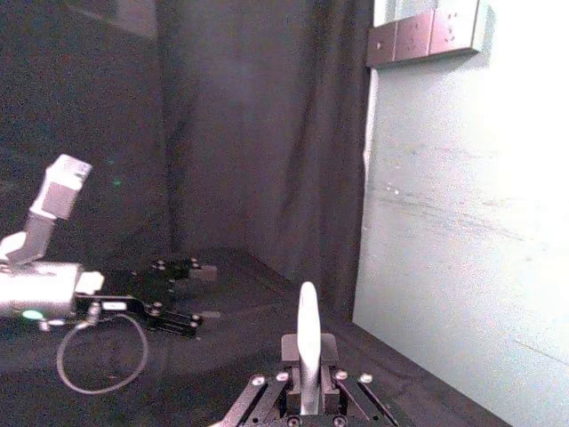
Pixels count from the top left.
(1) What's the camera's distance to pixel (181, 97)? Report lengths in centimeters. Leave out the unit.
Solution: 72.9
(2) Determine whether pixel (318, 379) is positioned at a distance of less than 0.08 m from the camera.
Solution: No.
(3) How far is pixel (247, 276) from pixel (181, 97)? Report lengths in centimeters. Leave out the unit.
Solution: 39.5
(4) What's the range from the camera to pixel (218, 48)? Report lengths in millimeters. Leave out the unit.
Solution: 729
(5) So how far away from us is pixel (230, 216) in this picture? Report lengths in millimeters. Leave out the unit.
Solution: 836
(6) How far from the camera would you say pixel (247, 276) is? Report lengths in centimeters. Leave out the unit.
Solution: 70.4
